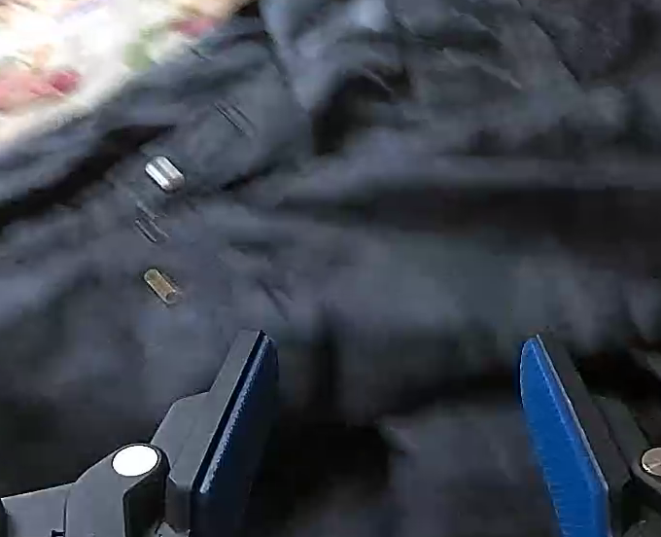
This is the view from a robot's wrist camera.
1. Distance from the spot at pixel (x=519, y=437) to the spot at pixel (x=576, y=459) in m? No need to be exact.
about 0.12 m
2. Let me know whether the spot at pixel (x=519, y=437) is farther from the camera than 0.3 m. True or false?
false
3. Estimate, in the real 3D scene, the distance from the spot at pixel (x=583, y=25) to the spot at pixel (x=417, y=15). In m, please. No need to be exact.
about 0.14 m
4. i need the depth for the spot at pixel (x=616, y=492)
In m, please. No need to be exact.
about 0.07 m
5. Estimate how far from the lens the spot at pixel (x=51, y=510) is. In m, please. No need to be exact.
about 0.07 m
